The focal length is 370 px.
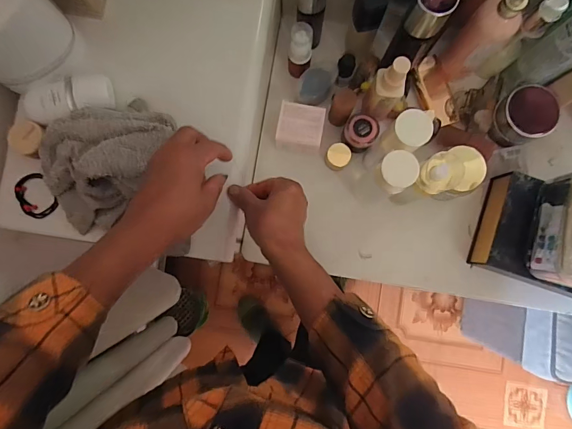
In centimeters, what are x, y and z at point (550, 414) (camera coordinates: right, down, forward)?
(86.0, 65.1, 121.1)

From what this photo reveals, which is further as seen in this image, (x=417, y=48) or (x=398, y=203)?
(x=398, y=203)

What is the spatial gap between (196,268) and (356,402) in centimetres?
103.4

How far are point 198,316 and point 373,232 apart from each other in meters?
0.808

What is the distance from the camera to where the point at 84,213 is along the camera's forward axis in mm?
438

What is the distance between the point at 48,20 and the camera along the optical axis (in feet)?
1.355

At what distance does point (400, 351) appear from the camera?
0.331m

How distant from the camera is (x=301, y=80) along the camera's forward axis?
530 millimetres

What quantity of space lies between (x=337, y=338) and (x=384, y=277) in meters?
0.239

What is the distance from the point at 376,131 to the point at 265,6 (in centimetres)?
22.0

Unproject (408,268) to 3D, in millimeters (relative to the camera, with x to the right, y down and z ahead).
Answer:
(181, 80, 554)

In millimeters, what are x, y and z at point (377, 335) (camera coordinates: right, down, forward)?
(82, 109, 334)

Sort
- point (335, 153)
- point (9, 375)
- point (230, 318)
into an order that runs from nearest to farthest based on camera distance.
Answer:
1. point (9, 375)
2. point (335, 153)
3. point (230, 318)

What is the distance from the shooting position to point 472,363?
1257mm

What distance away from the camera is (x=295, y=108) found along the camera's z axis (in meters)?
0.502

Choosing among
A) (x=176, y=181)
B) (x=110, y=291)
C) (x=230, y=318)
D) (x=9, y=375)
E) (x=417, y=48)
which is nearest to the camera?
(x=9, y=375)

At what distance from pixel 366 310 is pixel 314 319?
0.161 feet

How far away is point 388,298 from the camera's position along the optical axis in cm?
126.6

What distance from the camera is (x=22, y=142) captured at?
0.445 meters

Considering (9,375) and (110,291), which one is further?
(110,291)

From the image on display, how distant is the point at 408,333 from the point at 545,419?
19.95 inches

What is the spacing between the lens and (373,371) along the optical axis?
1.044 feet

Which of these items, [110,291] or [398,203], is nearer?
[110,291]
